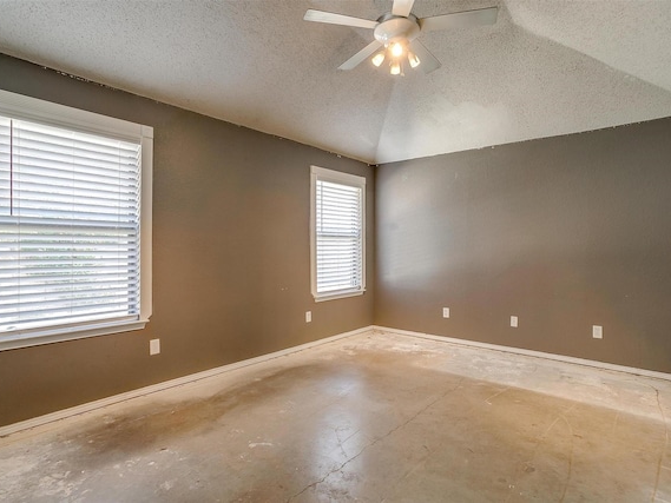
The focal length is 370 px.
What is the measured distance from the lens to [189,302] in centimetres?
325

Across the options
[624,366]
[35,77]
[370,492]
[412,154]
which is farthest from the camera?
[412,154]

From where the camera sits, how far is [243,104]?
333 cm

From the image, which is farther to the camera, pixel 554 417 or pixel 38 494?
pixel 554 417

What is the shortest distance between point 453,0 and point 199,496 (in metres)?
3.29

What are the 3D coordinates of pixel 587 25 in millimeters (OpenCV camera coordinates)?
(1745, -1564, 2527)

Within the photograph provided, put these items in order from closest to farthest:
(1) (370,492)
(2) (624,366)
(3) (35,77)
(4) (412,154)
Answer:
1. (1) (370,492)
2. (3) (35,77)
3. (2) (624,366)
4. (4) (412,154)

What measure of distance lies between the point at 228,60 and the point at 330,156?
194 centimetres

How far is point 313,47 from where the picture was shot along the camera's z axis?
2925 mm

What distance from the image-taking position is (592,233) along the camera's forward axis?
3603 millimetres

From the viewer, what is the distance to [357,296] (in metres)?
5.00

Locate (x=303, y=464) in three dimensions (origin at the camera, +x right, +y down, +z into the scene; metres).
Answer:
(-0.17, 1.15, 2.00)

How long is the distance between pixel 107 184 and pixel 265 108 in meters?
1.51

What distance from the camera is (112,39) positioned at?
2.42 meters

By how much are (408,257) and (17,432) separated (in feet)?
13.4

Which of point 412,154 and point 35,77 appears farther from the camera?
point 412,154

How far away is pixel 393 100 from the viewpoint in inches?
152

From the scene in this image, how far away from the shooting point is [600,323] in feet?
11.7

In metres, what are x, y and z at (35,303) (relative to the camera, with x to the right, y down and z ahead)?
(-1.97, 0.34, 2.46)

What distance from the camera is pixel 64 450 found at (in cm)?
216

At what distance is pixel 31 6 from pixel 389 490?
3.25 meters

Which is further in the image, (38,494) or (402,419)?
(402,419)

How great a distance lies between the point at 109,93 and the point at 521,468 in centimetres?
365
